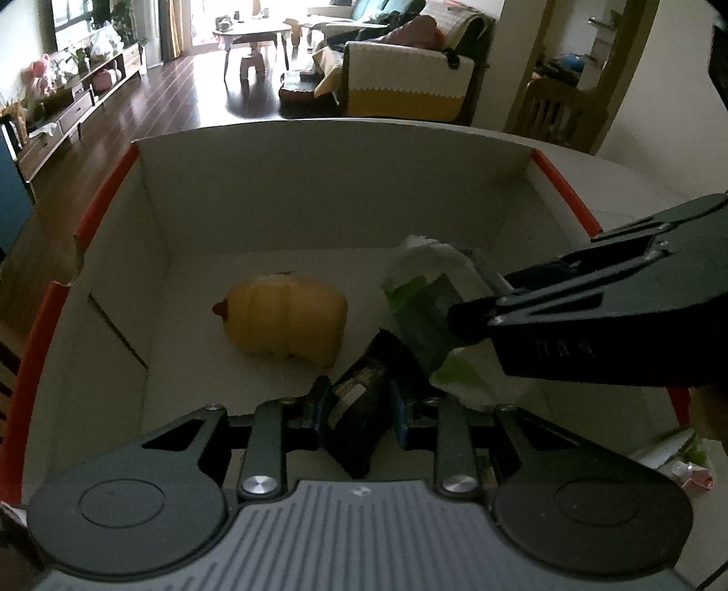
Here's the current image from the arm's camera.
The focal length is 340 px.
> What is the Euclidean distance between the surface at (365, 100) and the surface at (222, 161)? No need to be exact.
roughly 66 inches
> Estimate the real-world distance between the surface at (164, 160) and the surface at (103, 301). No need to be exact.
roughly 4 inches
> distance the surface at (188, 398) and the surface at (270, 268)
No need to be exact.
roughly 4 inches
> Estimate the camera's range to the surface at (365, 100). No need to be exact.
roughly 62 inches
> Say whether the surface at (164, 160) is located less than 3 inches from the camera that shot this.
no
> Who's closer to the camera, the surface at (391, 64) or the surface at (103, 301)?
the surface at (103, 301)
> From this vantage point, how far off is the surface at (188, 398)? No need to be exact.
roughly 7 inches
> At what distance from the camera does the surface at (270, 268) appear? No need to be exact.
roughly 10 inches
